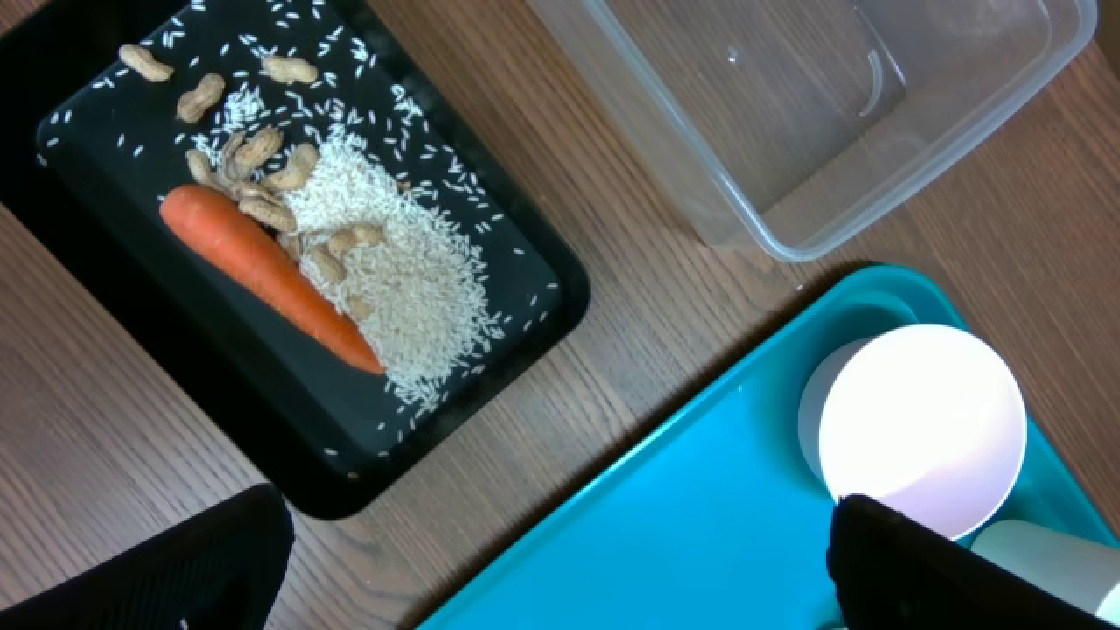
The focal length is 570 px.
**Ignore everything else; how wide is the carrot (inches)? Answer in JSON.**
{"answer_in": 1.0}

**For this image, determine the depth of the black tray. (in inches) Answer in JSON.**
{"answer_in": 12.2}

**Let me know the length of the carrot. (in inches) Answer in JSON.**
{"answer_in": 5.3}

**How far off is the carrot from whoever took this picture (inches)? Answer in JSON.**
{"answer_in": 11.0}

